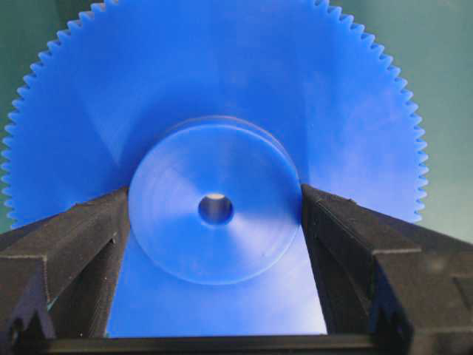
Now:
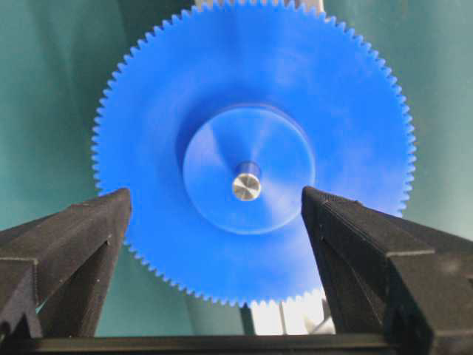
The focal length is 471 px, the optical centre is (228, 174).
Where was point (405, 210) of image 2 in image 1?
hidden
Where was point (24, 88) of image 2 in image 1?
out of view
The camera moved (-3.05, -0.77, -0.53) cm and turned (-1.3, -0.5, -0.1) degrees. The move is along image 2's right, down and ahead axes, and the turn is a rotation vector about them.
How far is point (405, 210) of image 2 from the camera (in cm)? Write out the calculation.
Same point in image 1: hidden, so can't triangulate
Estimated depth ≈ 28.0 cm
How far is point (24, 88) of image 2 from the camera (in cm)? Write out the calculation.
Same point in image 1: out of view, so can't triangulate
Estimated depth ≈ 26.9 cm
